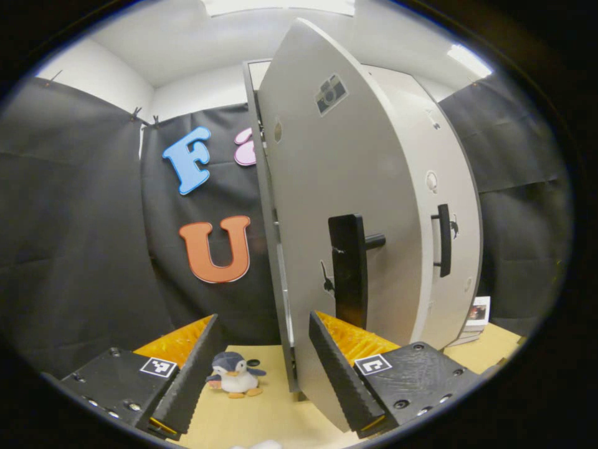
Judging by eye, the spot at pixel column 143, row 116 is 65.8 cm from the camera.
Judging by eye, the spot at pixel column 319, row 231 is 22.5 cm from the camera.
Judging by eye, the spot at pixel column 207, row 352 is 8.3 cm from the camera.
Judging by eye, the spot at pixel column 196, row 260 is 81.6 cm from the camera.
